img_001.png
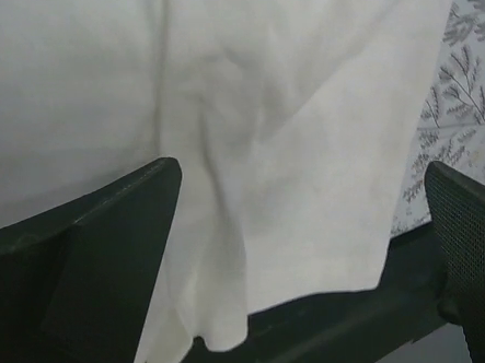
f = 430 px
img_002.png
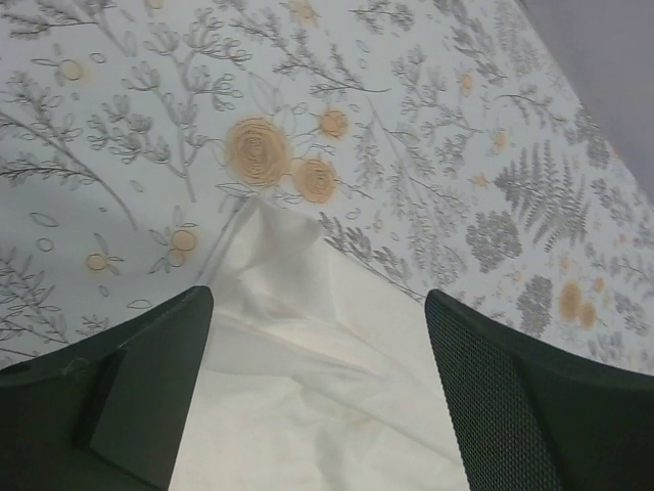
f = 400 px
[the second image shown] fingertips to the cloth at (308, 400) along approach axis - 7 mm.
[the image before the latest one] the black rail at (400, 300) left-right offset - Right by 78 mm.
